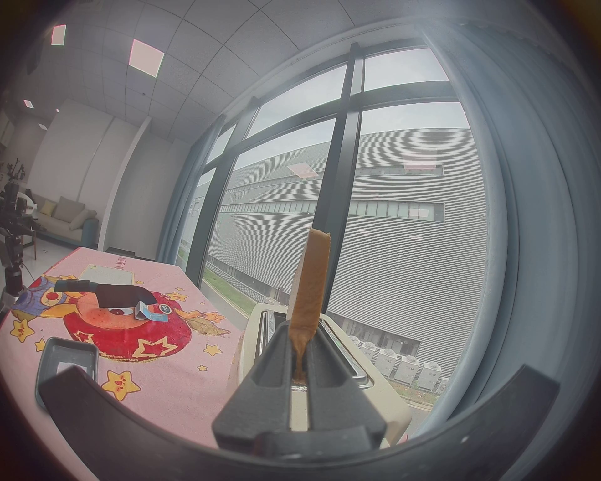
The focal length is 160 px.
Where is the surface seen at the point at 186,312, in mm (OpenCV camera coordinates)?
(-336, 212, 395)

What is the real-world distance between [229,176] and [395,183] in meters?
1.71

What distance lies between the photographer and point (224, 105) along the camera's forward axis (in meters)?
1.94

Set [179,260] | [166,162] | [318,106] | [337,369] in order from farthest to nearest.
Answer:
[166,162] → [179,260] → [318,106] → [337,369]

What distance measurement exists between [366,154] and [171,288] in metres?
1.04

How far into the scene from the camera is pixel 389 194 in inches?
24.18

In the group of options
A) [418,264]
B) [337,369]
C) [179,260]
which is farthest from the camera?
[179,260]

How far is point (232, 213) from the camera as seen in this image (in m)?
1.42

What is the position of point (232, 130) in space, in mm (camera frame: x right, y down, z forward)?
(-1022, -1651, 2052)

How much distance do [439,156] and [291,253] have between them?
0.84 metres

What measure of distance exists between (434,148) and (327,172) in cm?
49.3

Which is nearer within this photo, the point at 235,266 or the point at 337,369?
the point at 337,369

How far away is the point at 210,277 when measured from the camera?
1.41 meters

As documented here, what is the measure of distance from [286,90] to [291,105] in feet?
1.78

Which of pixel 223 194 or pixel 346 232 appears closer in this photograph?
pixel 346 232

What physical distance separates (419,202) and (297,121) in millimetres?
1083

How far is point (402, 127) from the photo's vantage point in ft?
2.02

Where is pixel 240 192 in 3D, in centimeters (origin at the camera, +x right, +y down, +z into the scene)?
(-55.3, -44.1, 141.9)

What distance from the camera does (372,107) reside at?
73.8cm

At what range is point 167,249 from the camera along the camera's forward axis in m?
1.80

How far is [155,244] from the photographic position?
8.915 ft

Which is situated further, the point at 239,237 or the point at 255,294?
the point at 239,237

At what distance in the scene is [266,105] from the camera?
1723 millimetres
